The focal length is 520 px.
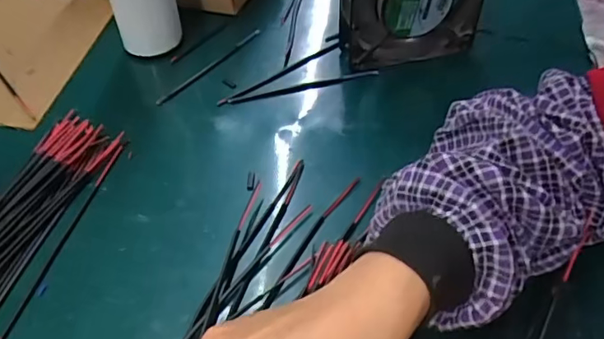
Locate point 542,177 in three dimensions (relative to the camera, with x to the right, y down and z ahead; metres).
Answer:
(0.133, 0.005, 0.307)

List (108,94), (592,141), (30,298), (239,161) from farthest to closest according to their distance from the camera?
(108,94), (239,161), (30,298), (592,141)

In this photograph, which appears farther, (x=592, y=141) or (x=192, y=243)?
(x=192, y=243)

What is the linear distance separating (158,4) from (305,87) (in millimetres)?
166

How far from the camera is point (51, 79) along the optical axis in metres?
0.511

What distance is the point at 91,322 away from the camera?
0.337 metres

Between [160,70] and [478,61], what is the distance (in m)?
0.311

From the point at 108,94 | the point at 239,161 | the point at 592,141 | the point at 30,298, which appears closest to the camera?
the point at 592,141

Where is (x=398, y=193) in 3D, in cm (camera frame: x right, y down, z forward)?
(5.3, 1.4, 29.8)

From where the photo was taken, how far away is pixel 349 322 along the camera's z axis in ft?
0.781

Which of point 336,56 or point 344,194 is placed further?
point 336,56

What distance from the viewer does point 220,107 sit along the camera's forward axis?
0.481 metres

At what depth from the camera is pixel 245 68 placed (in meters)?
0.520

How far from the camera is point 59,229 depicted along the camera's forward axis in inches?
15.29

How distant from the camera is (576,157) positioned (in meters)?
0.308

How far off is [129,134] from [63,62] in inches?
5.60

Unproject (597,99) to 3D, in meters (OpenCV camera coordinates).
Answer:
(0.175, -0.042, 0.333)

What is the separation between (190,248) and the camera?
0.380 m

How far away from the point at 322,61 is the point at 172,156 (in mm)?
181

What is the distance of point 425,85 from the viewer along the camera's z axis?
0.513m

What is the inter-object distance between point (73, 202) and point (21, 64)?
0.712 ft

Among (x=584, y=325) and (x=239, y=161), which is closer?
(x=584, y=325)

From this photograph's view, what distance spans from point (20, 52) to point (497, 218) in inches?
19.80
